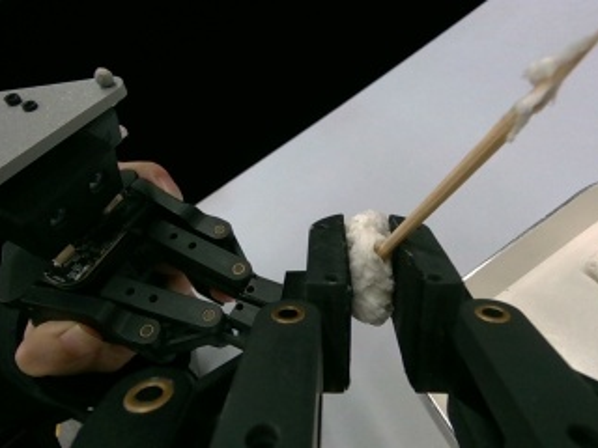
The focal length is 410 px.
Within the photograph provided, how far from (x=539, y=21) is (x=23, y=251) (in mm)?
453

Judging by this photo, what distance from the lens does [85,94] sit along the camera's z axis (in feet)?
0.453

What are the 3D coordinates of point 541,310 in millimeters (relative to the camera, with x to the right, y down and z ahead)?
(113, 41, 180)

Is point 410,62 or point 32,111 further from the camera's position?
point 410,62

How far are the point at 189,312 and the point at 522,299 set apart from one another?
15.3 cm

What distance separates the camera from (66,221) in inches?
5.90

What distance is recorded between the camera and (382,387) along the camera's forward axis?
0.659 feet

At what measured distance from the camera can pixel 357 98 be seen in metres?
0.480

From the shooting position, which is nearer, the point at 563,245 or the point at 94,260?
the point at 94,260

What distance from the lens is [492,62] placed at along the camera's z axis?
14.57 inches

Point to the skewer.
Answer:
(458,172)

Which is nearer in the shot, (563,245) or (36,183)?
(36,183)

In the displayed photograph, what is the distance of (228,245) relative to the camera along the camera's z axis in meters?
0.175

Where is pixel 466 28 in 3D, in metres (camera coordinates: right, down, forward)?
(0.195, -0.228, 0.456)

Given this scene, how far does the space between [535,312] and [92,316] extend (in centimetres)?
18.6

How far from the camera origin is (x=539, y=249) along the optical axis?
0.195m

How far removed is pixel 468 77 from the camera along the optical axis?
1.227 feet

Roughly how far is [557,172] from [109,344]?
0.838 ft
